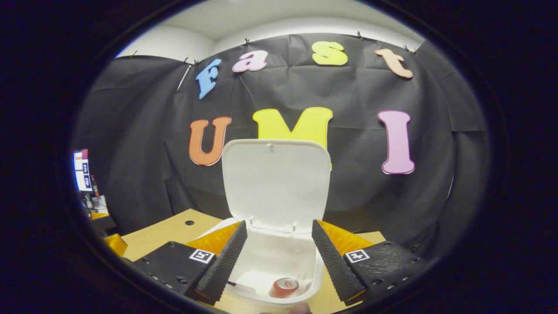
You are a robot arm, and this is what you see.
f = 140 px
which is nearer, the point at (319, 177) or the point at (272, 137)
Should be the point at (319, 177).
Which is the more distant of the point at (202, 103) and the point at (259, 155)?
Probably the point at (202, 103).
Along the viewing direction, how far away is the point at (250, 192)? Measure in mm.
Close to 250 mm.
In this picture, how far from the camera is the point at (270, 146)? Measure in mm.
About 221 mm from the camera.
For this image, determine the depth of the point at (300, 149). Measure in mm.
About 210 mm from the camera.
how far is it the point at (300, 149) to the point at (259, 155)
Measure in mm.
Straight line: 69 mm.
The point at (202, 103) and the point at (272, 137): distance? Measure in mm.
About 570 mm.
